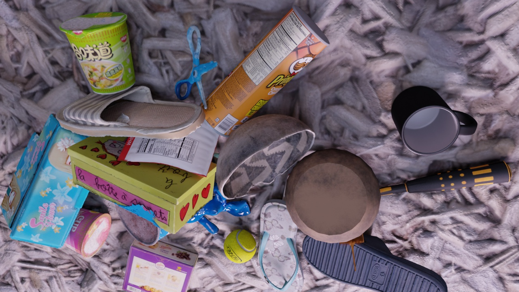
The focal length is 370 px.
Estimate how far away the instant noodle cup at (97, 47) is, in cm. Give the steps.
Edges: (94, 12), (105, 94)
Actual size ≈ 13.1 cm
Size in the image = √((105 - 94)² + (94 - 12)²) = 83 px
Distance from the camera = focal length · actual size / size in the image = 370 · 13.1 / 83 = 58.4 cm
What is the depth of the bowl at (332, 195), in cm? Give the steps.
Edges: (284, 195), (380, 195)
Actual size ≈ 16.1 cm
Size in the image = 380 - 284 = 96 px
Distance from the camera = focal length · actual size / size in the image = 370 · 16.1 / 96 = 62.1 cm
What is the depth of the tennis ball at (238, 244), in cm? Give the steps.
Edges: (240, 229), (240, 263)
Actual size ≈ 6.8 cm
Size in the image = 263 - 229 = 34 px
Distance from the camera = focal length · actual size / size in the image = 370 · 6.8 / 34 = 74.0 cm
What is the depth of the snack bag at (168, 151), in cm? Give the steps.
Edges: (129, 137), (213, 153)
Actual size ≈ 14.2 cm
Size in the image = √((213 - 129)² + (153 - 137)²) = 86 px
Distance from the camera = focal length · actual size / size in the image = 370 · 14.2 / 86 = 61.1 cm
